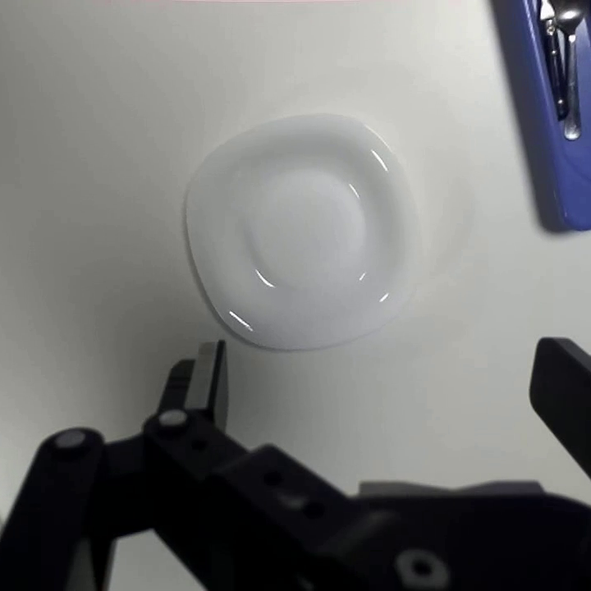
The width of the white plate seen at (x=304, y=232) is 8.9 inches.
